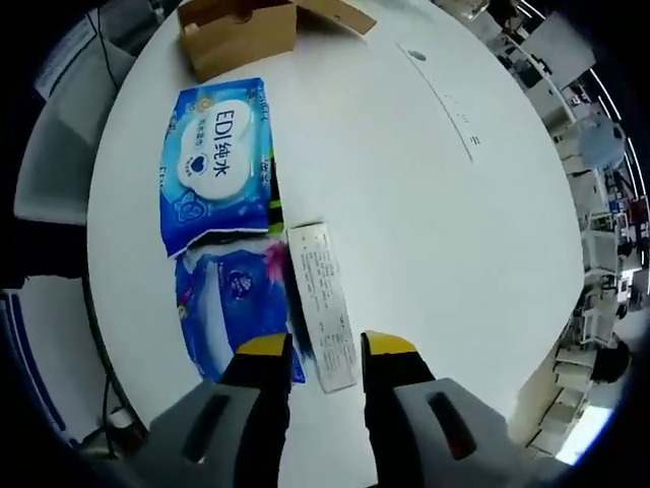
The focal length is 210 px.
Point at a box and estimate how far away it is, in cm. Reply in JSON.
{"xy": [315, 263], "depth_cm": 13.1}
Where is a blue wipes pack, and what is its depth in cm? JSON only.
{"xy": [217, 149], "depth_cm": 16.1}
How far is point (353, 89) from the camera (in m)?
0.230
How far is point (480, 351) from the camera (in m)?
0.203
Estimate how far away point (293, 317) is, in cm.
18.2
